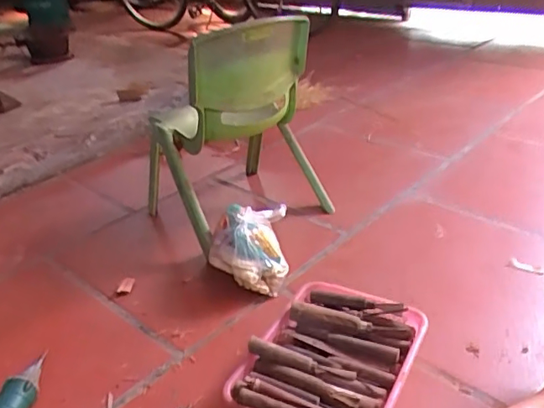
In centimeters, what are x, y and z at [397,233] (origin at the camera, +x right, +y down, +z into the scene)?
(29.2, 6.9, 123.7)

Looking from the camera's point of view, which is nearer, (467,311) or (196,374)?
(196,374)

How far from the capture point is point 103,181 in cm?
149.5

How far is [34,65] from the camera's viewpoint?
233.0cm

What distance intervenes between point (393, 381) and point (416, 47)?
2.158 m

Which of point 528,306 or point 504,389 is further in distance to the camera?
point 528,306

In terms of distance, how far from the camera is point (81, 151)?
5.016ft

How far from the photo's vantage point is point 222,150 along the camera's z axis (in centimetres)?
160.0

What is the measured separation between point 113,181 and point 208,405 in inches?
32.75

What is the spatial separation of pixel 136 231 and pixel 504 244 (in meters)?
0.861

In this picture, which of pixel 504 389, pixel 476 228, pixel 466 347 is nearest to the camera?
pixel 504 389

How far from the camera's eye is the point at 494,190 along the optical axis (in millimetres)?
1381

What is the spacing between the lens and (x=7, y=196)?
1.442 m

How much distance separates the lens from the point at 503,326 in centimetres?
100.8

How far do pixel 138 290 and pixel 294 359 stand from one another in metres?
0.420

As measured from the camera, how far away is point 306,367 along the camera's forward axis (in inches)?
32.30

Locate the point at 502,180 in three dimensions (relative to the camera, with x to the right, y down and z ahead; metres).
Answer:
(0.611, -0.063, 1.407)

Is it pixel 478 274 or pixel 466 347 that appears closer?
pixel 466 347

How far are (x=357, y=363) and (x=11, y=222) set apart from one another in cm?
99.0

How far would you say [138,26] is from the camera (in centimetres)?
262.6

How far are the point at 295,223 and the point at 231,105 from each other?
0.367 m

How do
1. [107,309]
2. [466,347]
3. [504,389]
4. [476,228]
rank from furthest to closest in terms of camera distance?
1. [476,228]
2. [107,309]
3. [466,347]
4. [504,389]

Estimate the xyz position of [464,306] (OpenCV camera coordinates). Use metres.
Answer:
(0.388, 0.206, 1.070)
